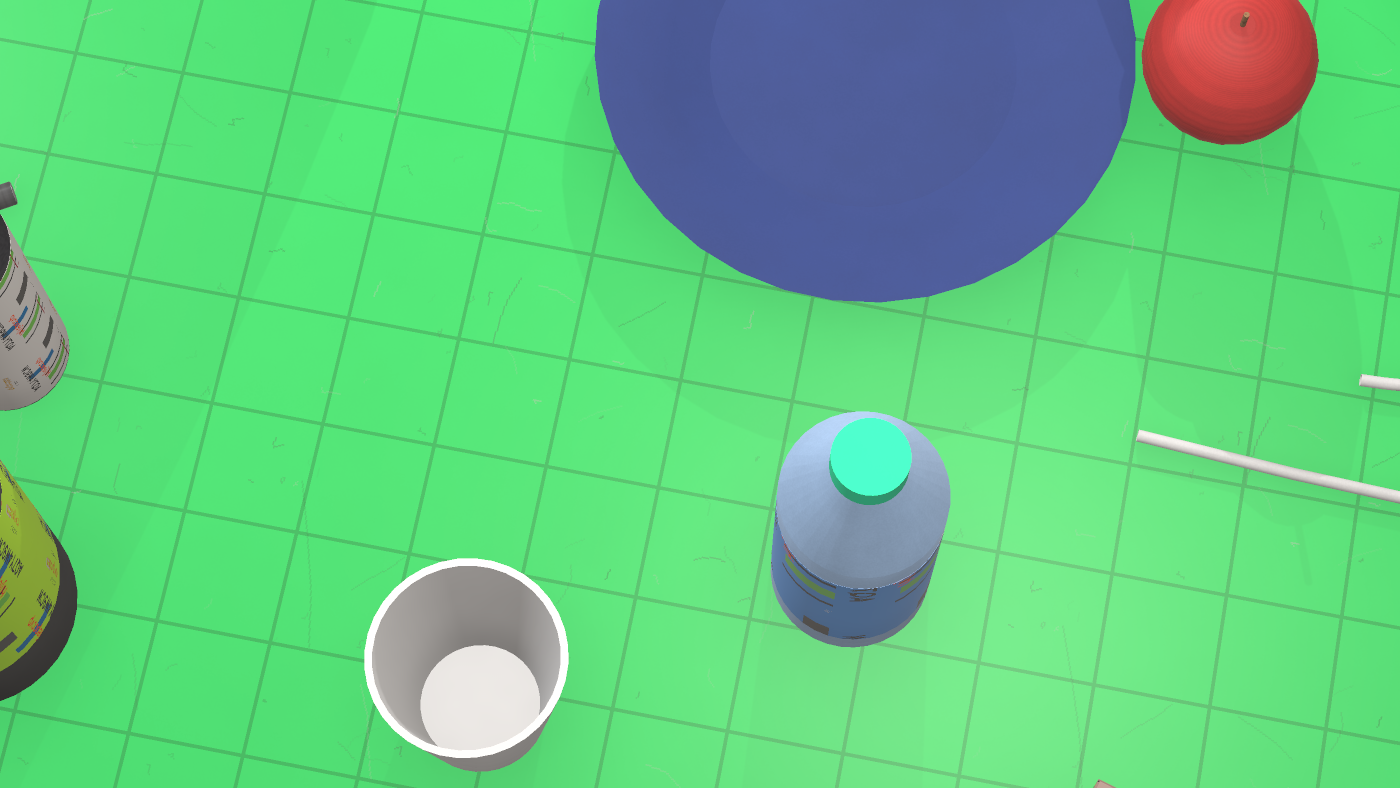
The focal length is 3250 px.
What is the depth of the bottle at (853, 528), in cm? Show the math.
Physical span ≈ 6.4 cm
Endpoints: (775, 511), (939, 547)
Span in the image = √((939 − 775)² + (547 − 511)²) = 168 px
Distance from the camera = focal length × physical span ÷ span in the image = 3250 × 6.4 ÷ 168 = 123.8 cm
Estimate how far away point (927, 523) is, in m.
1.234
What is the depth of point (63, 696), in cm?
134.3
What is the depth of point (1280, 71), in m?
1.360
